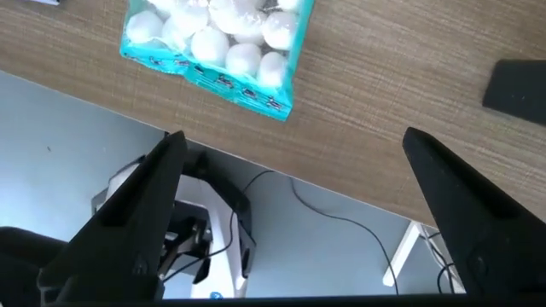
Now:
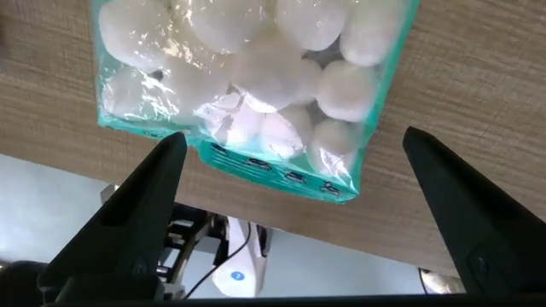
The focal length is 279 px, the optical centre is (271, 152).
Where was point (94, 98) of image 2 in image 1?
[117, 41]
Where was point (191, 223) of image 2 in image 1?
[175, 236]
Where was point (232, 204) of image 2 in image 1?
[206, 132]
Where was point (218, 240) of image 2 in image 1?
[200, 262]
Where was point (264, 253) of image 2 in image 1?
[246, 274]
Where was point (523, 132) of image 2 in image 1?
[406, 76]
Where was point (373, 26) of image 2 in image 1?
out of view
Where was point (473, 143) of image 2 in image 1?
[374, 84]
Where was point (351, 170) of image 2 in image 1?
[284, 83]
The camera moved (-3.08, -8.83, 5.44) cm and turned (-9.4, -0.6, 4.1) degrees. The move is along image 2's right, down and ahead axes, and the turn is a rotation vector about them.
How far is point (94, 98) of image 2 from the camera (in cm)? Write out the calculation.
In image 1: (117, 41)
Lens distortion: small
With the camera's turn undone = (117, 41) rotated by (9.4, 0.6, -4.1) degrees = (99, -3)
Shift in y = -3 - 98 = -101 px
Pixels from centre = -3 - 152 = -155 px
Depth = (focal length × move down - pixels from centre × move ahead) / shift = (279 × (-8.83) - (-155) × 5.44) / (-101) = (-2463.57 - (-843.2)) / (-101) = -1620.37 / (-101) = 16.0 cm
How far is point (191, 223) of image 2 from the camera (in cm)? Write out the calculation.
In image 1: (175, 236)
Lens distortion: small
With the camera's turn undone = (175, 236) rotated by (9.4, 0.6, -4.1) degrees = (186, 194)
Shift in y = 194 - 223 = -29 px
Pixels from centre = 194 - 152 = 42 px
Depth = (focal length × move down - pixels from centre × move ahead) / shift = (279 × (-8.83) - 42 × 5.44) / (-29) = (-2463.57 - 228.48) / (-29) = -2692.05 / (-29) = 92.8 cm
